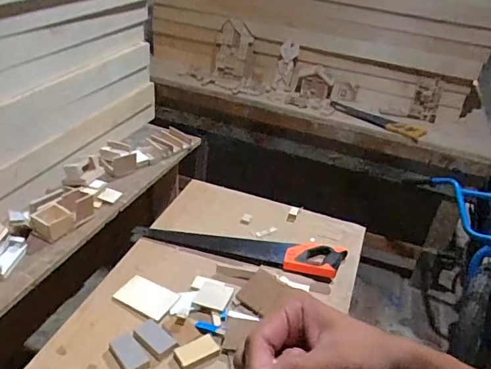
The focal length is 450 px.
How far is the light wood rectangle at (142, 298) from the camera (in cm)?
95.5
